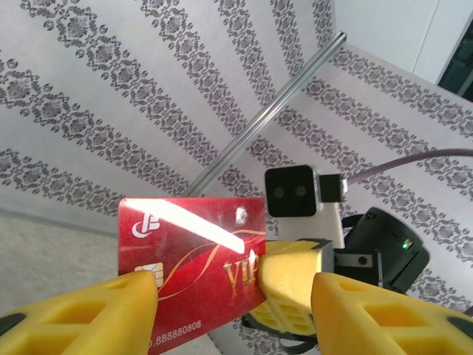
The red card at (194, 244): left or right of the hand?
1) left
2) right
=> 1) left
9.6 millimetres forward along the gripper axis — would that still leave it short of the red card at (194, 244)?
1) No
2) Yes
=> 2) Yes
